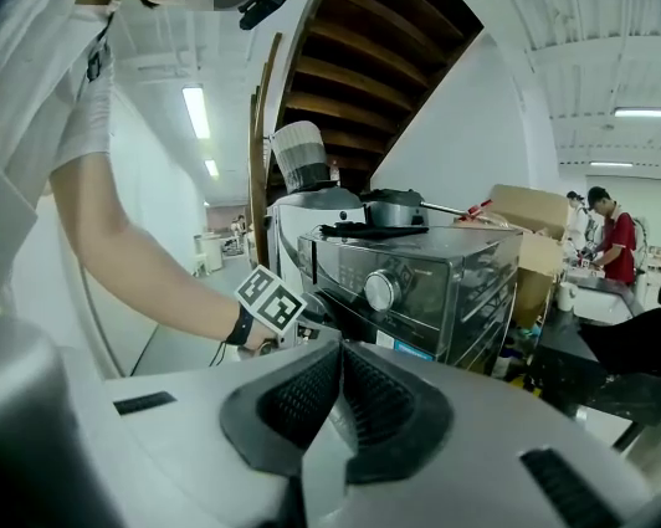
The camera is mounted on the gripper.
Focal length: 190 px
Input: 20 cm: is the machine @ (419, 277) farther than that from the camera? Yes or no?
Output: Yes.
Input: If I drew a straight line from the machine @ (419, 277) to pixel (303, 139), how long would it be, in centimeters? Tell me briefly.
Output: They're about 115.3 cm apart.
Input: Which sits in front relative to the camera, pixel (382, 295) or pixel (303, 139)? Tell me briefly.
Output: Pixel (382, 295).
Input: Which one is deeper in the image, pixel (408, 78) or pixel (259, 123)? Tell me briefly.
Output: Pixel (259, 123) is deeper.
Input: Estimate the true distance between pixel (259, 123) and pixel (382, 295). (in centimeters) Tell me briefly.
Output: My estimate is 201.2 cm.
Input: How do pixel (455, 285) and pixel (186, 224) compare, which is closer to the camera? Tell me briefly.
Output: Pixel (455, 285) is closer to the camera.
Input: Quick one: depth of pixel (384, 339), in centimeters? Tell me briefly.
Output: The depth is 31.3 cm.
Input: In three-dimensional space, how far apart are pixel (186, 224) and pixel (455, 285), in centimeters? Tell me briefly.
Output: ~404.4 cm
